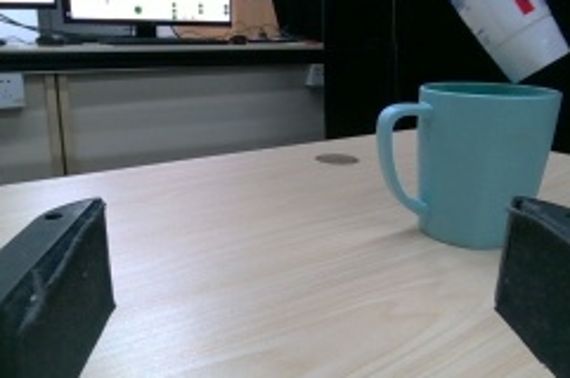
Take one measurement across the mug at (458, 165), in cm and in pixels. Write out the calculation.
Physical size ≈ 10.0 cm
Endpoints: (381, 165), (545, 165)
Size in the image = 545 - 381 = 164 px
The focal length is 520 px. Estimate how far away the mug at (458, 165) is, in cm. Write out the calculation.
Depth = focal length * physical size / size in the image = 520 * 10.0 / 164 = 31.7 cm
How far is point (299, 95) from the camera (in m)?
1.845
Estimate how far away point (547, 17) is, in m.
0.302
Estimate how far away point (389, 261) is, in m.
0.319
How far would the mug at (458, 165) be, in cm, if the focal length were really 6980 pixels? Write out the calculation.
Depth = focal length * physical size / size in the image = 6980 * 10.0 / 164 = 425.6 cm
